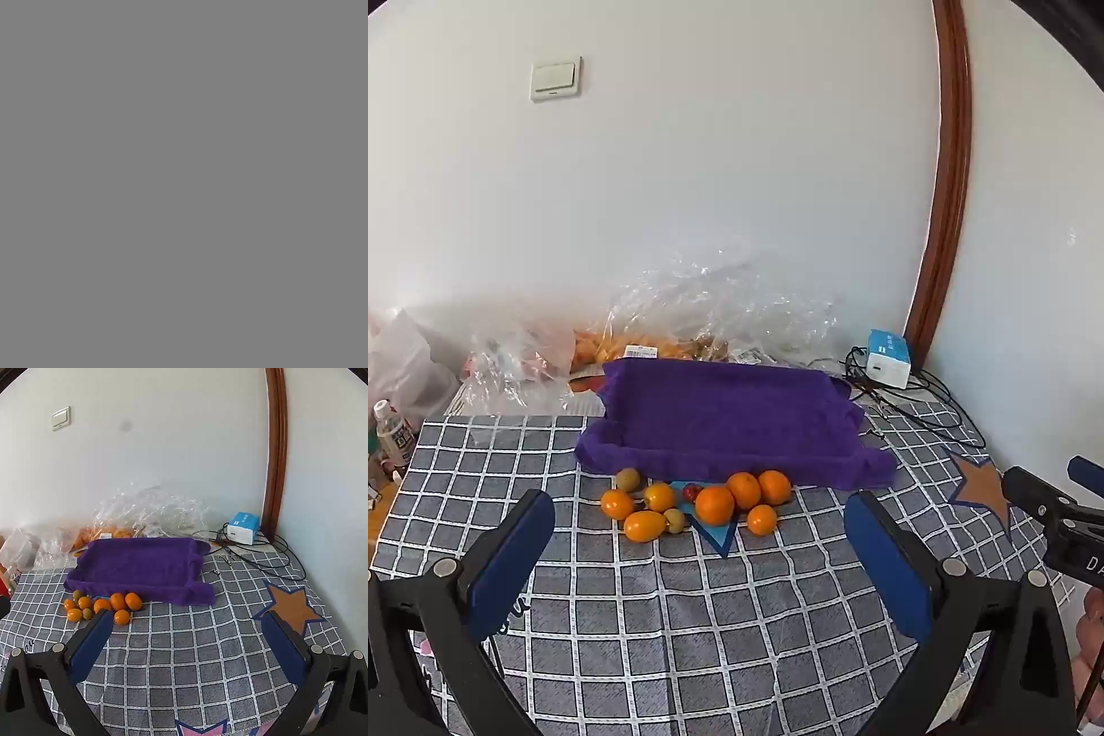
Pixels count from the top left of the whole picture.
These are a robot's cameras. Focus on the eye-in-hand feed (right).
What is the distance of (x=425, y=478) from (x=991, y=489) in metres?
0.79

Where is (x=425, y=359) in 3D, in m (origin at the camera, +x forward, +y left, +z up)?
(0.445, 0.558, 0.028)

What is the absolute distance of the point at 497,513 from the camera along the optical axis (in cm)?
28.3

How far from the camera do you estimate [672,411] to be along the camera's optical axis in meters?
0.48

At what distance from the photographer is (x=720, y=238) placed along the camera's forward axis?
0.60 metres

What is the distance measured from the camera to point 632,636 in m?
0.21

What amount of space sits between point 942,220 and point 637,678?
0.90 metres

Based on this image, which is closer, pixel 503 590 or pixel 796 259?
pixel 503 590

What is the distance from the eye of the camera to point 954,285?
0.67 meters

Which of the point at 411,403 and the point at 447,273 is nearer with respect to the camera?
the point at 411,403

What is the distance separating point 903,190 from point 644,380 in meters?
0.66

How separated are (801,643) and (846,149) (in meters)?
0.76

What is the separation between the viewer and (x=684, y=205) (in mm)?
561

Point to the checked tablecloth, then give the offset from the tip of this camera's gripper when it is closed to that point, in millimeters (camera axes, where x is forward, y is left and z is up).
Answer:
(648,623), offset (99, 54, -168)

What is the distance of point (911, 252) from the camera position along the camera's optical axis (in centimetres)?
69.8

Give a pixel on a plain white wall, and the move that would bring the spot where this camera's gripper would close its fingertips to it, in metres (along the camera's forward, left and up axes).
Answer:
(706,198), offset (0.436, 0.034, 0.345)

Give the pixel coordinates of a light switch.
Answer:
(554, 79)

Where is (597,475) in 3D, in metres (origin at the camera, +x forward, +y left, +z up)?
(0.363, 0.158, -0.123)

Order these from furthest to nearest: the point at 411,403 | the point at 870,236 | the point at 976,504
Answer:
the point at 870,236
the point at 411,403
the point at 976,504

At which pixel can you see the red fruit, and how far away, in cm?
[689,492], 34.7 cm

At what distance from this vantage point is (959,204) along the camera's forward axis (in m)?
0.59
